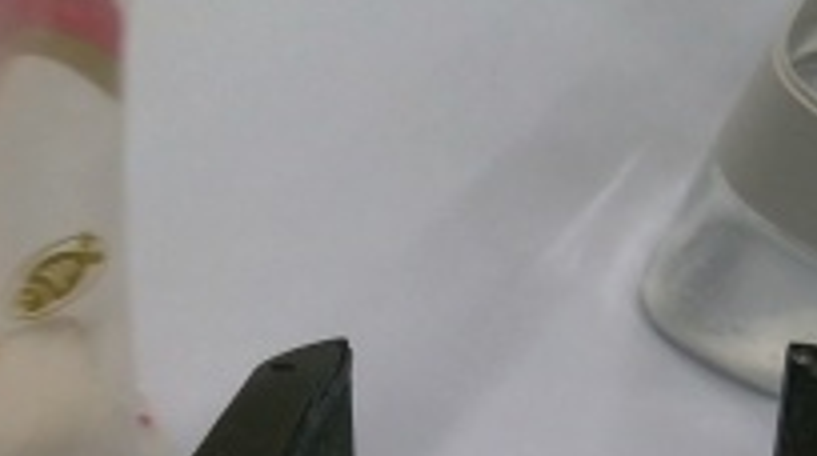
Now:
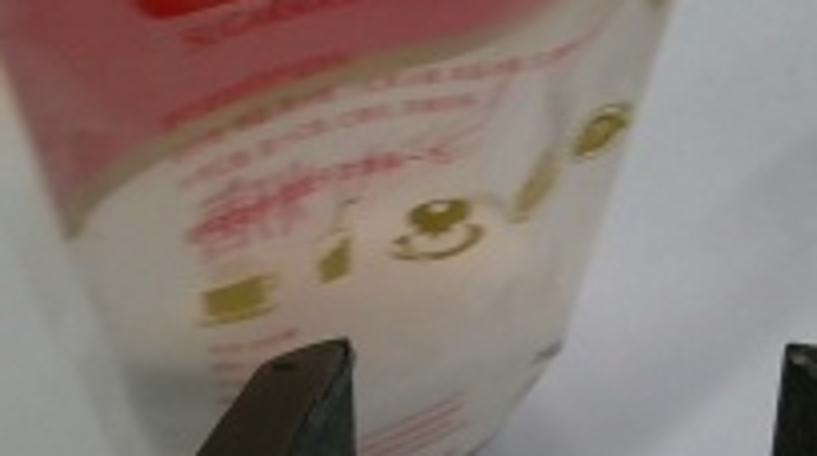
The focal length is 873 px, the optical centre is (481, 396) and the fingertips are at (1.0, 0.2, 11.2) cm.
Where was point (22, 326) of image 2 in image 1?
out of view
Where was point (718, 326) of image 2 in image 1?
[446, 353]
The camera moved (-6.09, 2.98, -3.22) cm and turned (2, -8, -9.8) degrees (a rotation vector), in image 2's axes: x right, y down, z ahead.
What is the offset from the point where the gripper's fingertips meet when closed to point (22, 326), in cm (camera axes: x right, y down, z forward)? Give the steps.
Same point in image 1: out of view, so can't triangulate
Depth ≈ 25.6 cm
Right of the camera = (x − centre x) × depth ÷ focal length = (22 − 481) × 25.6 ÷ 873 = -13.5 cm
Down from the camera = (y − centre y) × depth ÷ focal length = (326 − 396) × 25.6 ÷ 873 = -2.1 cm
Offset = (right, down, depth) − fingertips = (-13.5, -2.1, 25.6) − (1.0, 0.2, 11.2) = (-14.5, -2.3, 14.4) cm
Between the fingers? no
